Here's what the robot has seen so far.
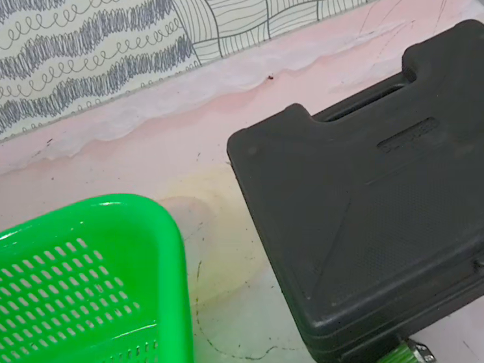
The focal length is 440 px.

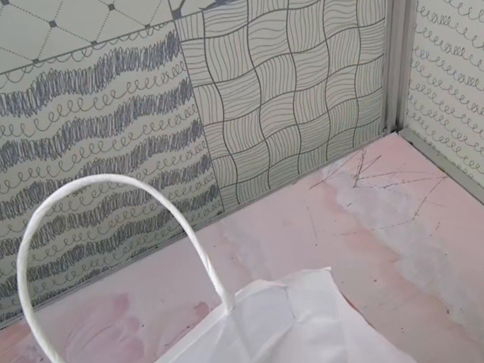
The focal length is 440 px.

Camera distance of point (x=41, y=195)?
0.582 m

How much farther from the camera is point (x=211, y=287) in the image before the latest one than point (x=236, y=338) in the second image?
0.095 m

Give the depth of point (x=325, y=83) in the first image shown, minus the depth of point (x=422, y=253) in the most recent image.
-0.073 m

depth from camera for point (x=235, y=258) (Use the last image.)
0.604 m

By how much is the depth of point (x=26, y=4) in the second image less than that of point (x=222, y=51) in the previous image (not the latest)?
0.146 m

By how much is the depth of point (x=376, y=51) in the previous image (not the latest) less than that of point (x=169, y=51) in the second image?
0.074 m

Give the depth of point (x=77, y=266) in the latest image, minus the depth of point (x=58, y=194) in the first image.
0.157 m

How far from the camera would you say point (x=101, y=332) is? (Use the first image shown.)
0.339 m

